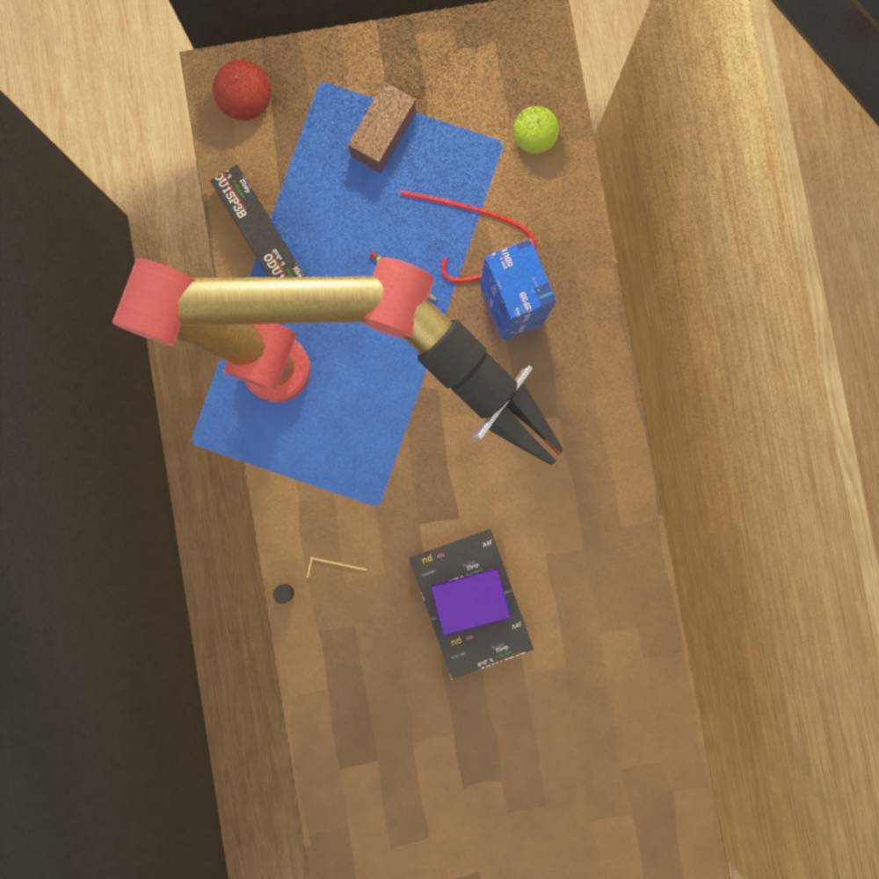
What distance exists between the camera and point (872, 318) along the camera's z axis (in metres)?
2.38

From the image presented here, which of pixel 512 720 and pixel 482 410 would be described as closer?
pixel 482 410

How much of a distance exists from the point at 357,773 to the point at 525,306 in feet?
2.28

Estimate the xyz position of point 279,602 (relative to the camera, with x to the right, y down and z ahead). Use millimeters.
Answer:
(-225, 228, 1555)

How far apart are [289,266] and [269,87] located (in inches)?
10.30

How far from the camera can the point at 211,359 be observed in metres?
2.37

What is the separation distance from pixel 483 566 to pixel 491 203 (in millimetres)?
529

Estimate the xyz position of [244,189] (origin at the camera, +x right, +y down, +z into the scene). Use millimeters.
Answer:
(-278, -357, 1584)

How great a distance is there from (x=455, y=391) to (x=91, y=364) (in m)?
0.83

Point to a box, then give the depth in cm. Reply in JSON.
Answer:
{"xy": [255, 224], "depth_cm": 158.0}

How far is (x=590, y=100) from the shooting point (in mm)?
2418

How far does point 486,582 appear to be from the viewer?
153.4 cm

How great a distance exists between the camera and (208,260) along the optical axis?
7.838ft

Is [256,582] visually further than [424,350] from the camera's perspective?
Yes

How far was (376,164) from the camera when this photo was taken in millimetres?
1596

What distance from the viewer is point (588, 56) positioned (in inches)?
95.47

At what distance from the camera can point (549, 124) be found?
1.58m
